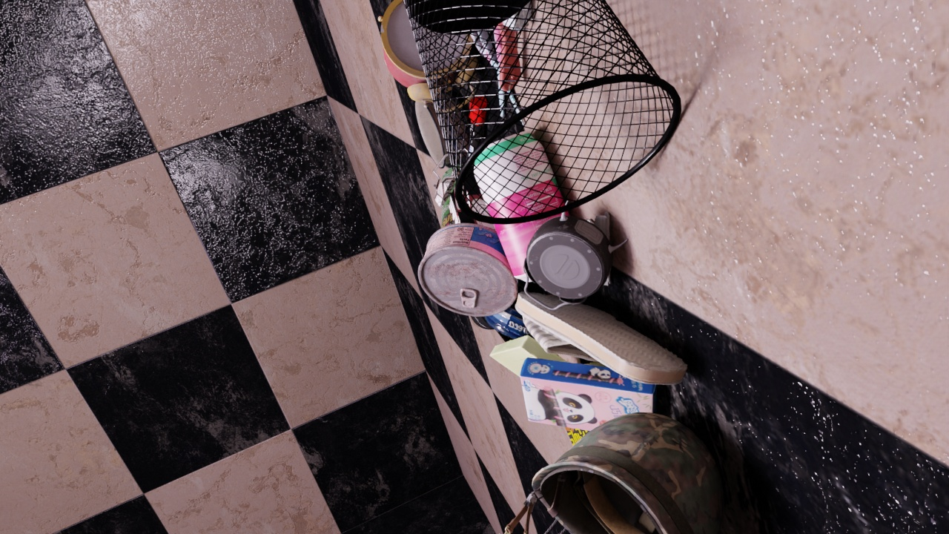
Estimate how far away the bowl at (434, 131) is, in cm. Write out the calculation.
Edge pixels: (414, 84), (445, 167)
Real size ≈ 13.8 cm
Apparent size = √((445 - 414)² + (167 - 84)²) = 89 px
Focal length ≈ 680 px
Distance = focal length · real size / apparent size = 680 · 13.8 / 89 = 105.4 cm
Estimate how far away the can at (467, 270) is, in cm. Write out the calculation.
Edge pixels: (417, 279), (516, 279)
Real size ≈ 12.7 cm
Apparent size = 516 - 417 = 99 px
Distance = focal length · real size / apparent size = 680 · 12.7 / 99 = 87.2 cm
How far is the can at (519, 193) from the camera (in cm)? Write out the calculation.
Edge pixels: (477, 156), (527, 280)
Real size ≈ 15.9 cm
Apparent size = √((527 - 477)² + (280 - 156)²) = 134 px
Distance = focal length · real size / apparent size = 680 · 15.9 / 134 = 80.7 cm
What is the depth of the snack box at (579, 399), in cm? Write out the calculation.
Edge pixels: (522, 390), (653, 405)
Real size ≈ 15.5 cm
Apparent size = √((653 - 522)² + (405 - 390)²) = 132 px
Distance = focal length · real size / apparent size = 680 · 15.5 / 132 = 79.8 cm
